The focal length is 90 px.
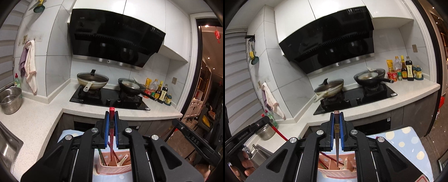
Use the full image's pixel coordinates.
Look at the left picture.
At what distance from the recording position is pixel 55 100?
1.971 feet

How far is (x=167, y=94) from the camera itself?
3.553 feet

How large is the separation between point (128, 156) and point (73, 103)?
55.1 centimetres

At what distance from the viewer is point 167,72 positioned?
46.19 inches

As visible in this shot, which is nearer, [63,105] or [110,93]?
[63,105]

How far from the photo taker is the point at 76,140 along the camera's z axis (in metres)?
0.07

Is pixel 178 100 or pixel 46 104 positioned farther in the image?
pixel 178 100

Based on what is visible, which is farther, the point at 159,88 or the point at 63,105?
the point at 159,88

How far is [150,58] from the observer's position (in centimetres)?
108.1

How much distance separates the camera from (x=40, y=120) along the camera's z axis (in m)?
0.35

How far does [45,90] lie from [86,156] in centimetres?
64.4

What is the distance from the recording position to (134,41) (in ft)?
2.22

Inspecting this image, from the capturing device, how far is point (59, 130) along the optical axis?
0.46 m

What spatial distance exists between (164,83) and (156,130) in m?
0.82

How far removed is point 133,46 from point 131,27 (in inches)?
9.30

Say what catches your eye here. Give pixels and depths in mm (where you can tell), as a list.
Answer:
- white spoon (122, 161): 275 mm
- white counter (35, 120)
- pink perforated utensil basket (115, 170)
- steel colander (10, 100)
- black hob (111, 98)
- red chopstick (112, 126): 113 mm

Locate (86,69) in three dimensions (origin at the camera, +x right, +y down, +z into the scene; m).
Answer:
(-0.317, -0.268, 1.044)

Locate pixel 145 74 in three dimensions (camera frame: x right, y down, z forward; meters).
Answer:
(0.486, -0.242, 1.158)
